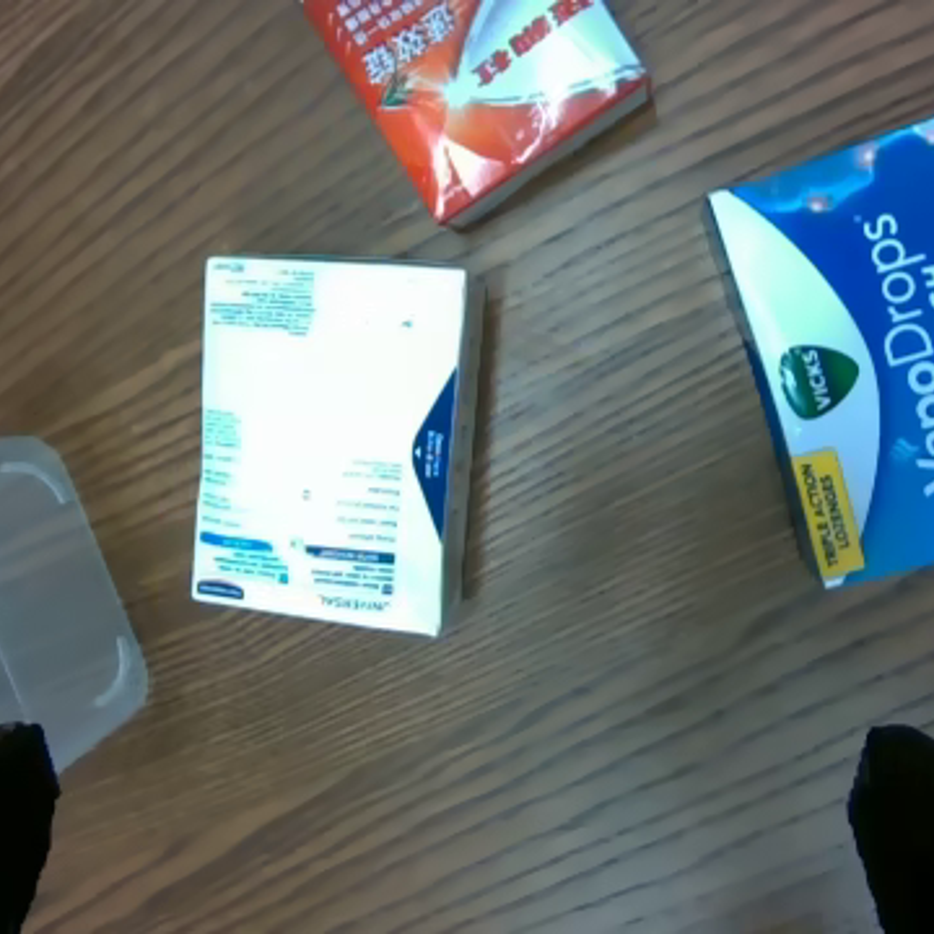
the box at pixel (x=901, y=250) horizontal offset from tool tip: 11.8 cm to the right
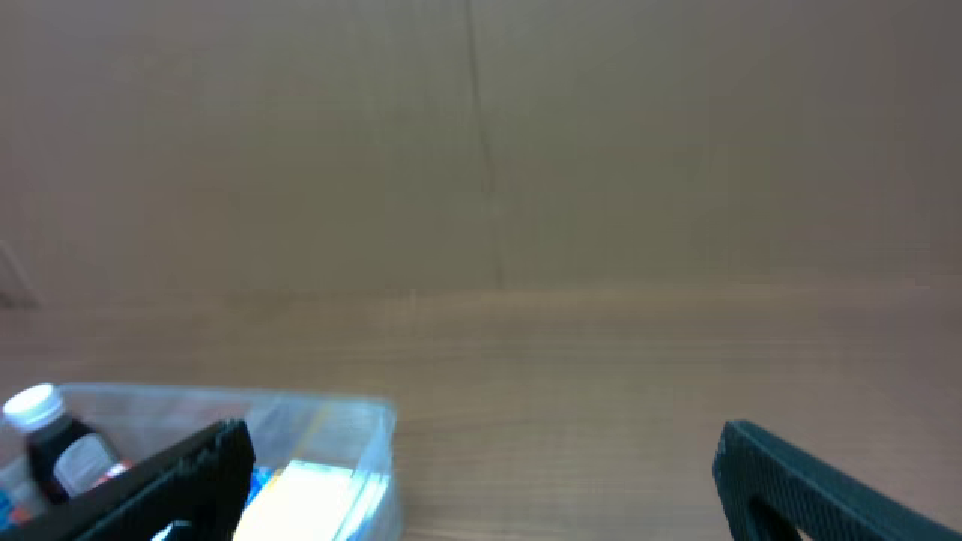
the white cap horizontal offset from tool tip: 33.1 cm to the left
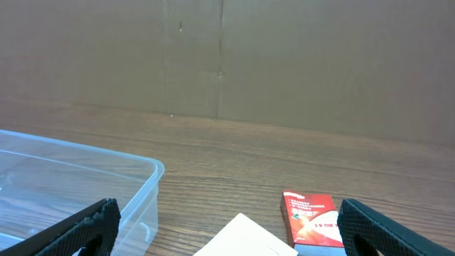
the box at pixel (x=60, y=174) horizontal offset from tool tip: 24.4 cm to the left
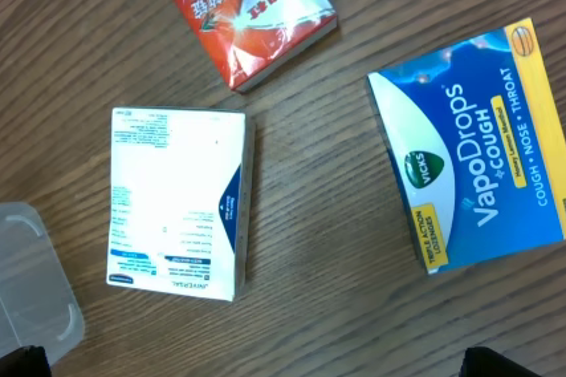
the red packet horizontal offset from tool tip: 0.5 cm to the right
